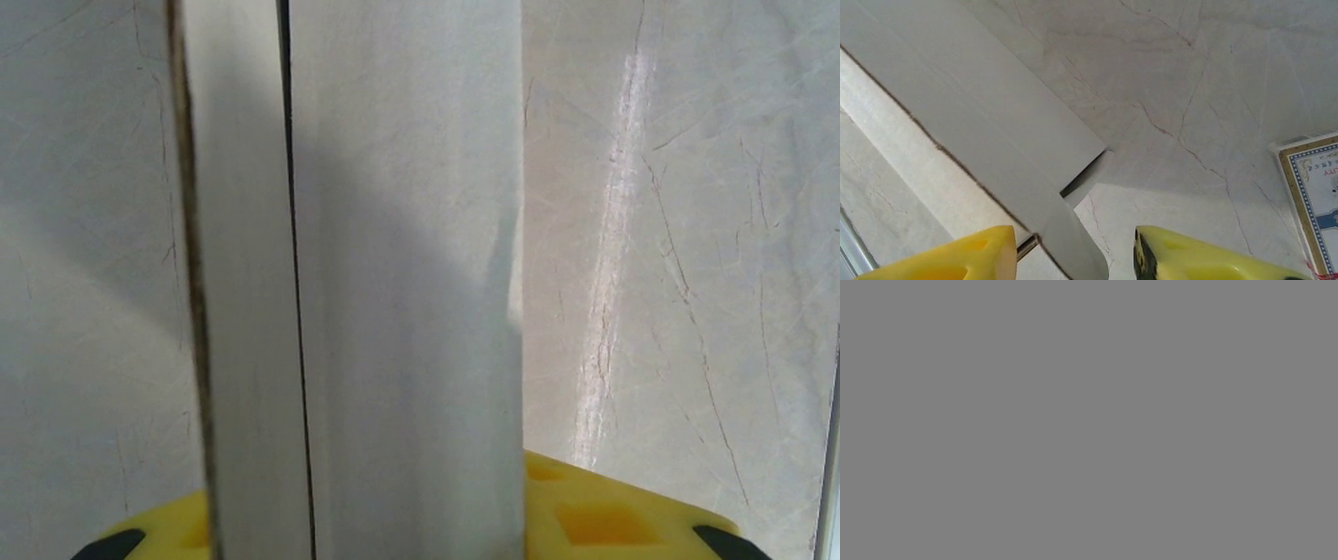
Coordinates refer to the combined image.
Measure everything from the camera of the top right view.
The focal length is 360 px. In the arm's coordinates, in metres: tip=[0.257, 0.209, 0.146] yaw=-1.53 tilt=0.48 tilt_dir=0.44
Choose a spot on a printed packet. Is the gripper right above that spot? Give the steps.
Printed packet: at (1327, 205)
Where the gripper would land: (1115, 163)
Error right in the picture ≈ 0.109 m
Error up in the picture ≈ -0.016 m
Picture right, in the arm's axes = (cos(yaw), sin(yaw)) = (cos(-1.53), sin(-1.53)) = (0.041, -0.999)
Picture up, in the arm's axes = (-sin(yaw), cos(yaw)) = (0.999, 0.041)
Move = error right · picture right + error up · picture up = 0.109 · (0.041, -0.999) + (-0.016) · (0.999, 0.041) = (-0.012, -0.110) m
Goal = tip + move = (0.257, 0.209) + (-0.012, -0.110) = (0.245, 0.099) m
Distance to move = √((-0.012)² + (-0.110)²) = 0.111 m
Lined up (within 0.02 m)? 0.111 ≥ 0.02, so no
